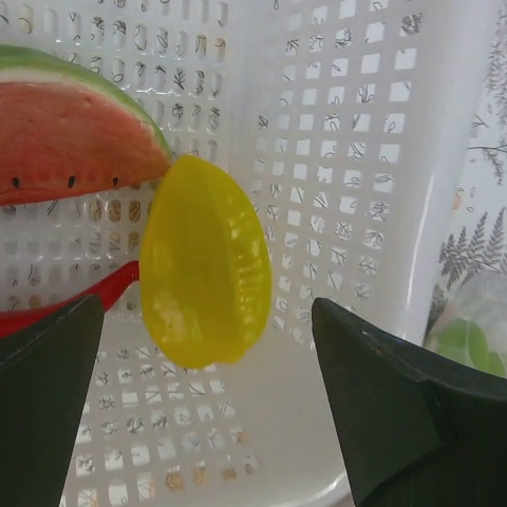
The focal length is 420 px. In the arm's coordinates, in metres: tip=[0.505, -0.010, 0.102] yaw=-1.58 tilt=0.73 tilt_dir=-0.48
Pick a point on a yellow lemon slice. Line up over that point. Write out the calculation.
Yellow lemon slice: at (198, 275)
Going straight down, the gripper lands at: (182, 286)
Gap right in the image ≈ 0.007 m
Gap up in the image ≈ 0.005 m
Image right, in the arm's axes = (cos(yaw), sin(yaw)) = (cos(-1.58), sin(-1.58)) = (-0.009, -1.000)
Image up, in the arm's axes = (-sin(yaw), cos(yaw)) = (1.000, -0.009)
Move = gap right * image right + gap up * image up = 0.007 * (-0.009, -1.000) + 0.005 * (1.000, -0.009) = (0.005, -0.007) m
New position = tip + move = (0.505, -0.010) + (0.005, -0.007) = (0.510, -0.017) m
Distance to move = sqrt(0.005^2 + (-0.007)^2) = 0.009 m
Lined up before the move (within 0.02 m)? 0.009 < 0.02, so yes
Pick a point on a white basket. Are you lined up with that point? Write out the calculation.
White basket: at (376, 158)
Going straight down, the gripper lands at: (182, 286)
Gap right in the image ≈ 0.064 m
Gap up in the image ≈ 0.053 m
Image right, in the arm's axes = (cos(yaw), sin(yaw)) = (cos(-1.58), sin(-1.58)) = (-0.009, -1.000)
Image up, in the arm's axes = (-sin(yaw), cos(yaw)) = (1.000, -0.009)
Move = gap right * image right + gap up * image up = 0.064 * (-0.009, -1.000) + 0.053 * (1.000, -0.009) = (0.052, -0.064) m
New position = tip + move = (0.505, -0.010) + (0.052, -0.064) = (0.557, -0.074) m
Distance to move = sqrt(0.052^2 + (-0.064)^2) = 0.082 m
Lined up (within 0.02 m)? 0.082 >= 0.02, so no
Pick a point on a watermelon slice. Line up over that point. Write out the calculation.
Watermelon slice: at (6, 117)
Going straight down, the gripper lands at: (182, 286)
Gap right in the image ≈ -0.061 m
Gap up in the image ≈ 0.066 m
Image right, in the arm's axes = (cos(yaw), sin(yaw)) = (cos(-1.58), sin(-1.58)) = (-0.009, -1.000)
Image up, in the arm's axes = (-sin(yaw), cos(yaw)) = (1.000, -0.009)
Move = gap right * image right + gap up * image up = -0.061 * (-0.009, -1.000) + 0.066 * (1.000, -0.009) = (0.067, 0.060) m
New position = tip + move = (0.505, -0.010) + (0.067, 0.060) = (0.572, 0.050) m
Distance to move = sqrt(0.067^2 + 0.060^2) = 0.090 m
Lined up before the move (within 0.02 m)? 0.090 >= 0.02, so no
